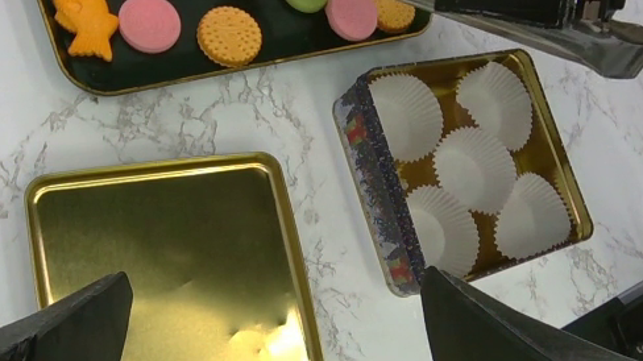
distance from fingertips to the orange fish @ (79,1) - 29.5 centimetres
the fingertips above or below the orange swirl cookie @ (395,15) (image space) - below
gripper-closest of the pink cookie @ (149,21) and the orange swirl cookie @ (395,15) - the pink cookie
